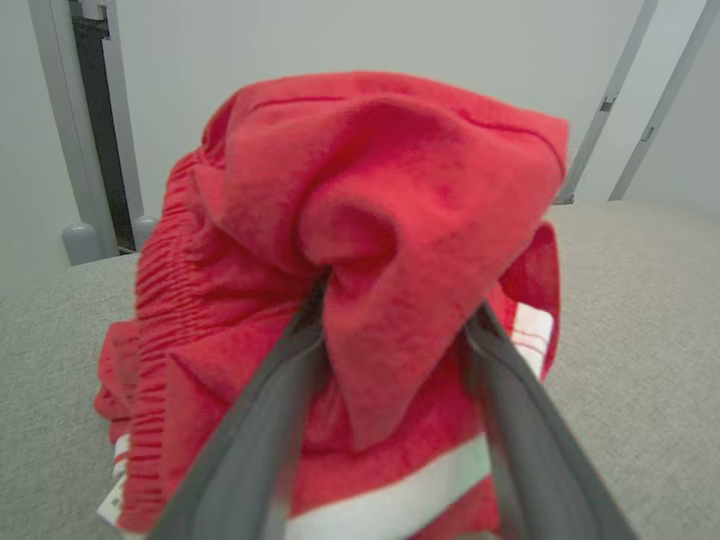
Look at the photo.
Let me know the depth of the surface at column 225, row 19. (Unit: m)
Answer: 0.463 m
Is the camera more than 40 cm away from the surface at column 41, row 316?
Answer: No
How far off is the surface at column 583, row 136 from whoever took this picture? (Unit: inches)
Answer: 38.3 in
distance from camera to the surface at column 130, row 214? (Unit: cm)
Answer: 54.9 cm
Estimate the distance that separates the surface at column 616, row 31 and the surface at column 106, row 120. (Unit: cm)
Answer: 105.5 cm
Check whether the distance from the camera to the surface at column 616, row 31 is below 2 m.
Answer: Yes
